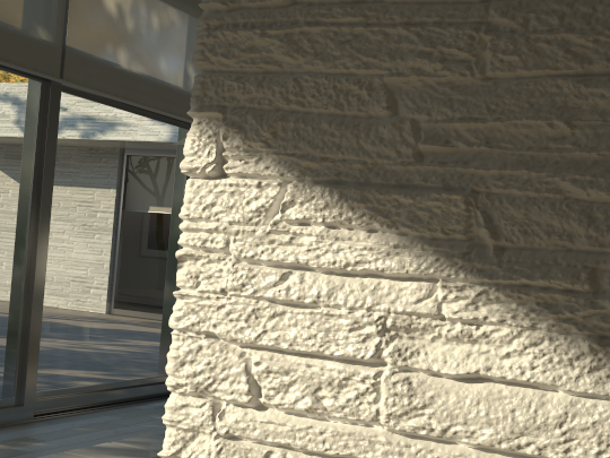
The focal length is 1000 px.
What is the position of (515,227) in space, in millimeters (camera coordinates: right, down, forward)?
(206, -1, 990)

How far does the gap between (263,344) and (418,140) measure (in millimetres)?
275

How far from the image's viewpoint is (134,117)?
23.2ft

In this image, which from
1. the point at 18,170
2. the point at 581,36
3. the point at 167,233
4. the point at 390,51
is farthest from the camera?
the point at 167,233

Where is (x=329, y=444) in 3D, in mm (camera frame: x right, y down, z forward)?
(26, 228, 1052)

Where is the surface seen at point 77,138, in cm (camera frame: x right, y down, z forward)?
(-148, -59, 650)

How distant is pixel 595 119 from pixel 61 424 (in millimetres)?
5540

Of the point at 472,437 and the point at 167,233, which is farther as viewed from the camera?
the point at 167,233

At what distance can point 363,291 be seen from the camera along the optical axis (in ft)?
3.45

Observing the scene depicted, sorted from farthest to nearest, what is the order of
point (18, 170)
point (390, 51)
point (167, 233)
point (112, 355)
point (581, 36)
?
point (167, 233), point (112, 355), point (18, 170), point (390, 51), point (581, 36)

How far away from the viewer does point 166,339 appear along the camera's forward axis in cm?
763

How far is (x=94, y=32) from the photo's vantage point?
6.34 m

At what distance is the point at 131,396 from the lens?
7.17m

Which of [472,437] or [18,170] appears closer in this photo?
[472,437]

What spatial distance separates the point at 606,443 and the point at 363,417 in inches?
9.6

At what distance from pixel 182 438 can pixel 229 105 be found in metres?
0.38

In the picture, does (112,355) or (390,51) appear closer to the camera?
(390,51)

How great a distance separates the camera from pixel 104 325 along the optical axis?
6889mm

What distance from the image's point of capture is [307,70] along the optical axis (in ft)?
3.60

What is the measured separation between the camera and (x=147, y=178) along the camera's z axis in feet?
23.8

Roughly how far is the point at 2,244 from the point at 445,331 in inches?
202

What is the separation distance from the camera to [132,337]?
23.7 feet

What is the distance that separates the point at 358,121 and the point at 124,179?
6082 millimetres
